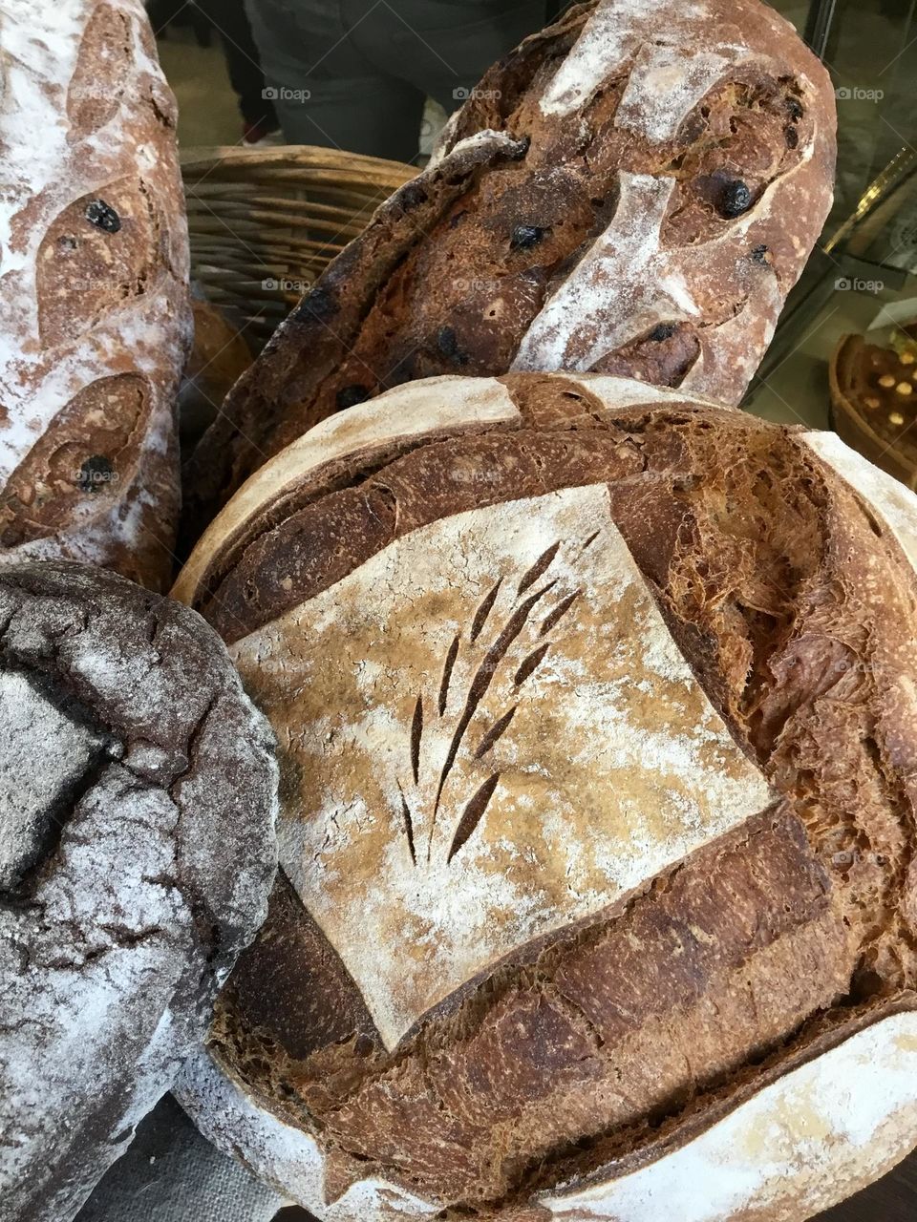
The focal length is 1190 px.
Depth estimate for the wicker basket, please. Measure in cm. Tell me briefly.
The camera is 66.4 centimetres from the wicker basket.

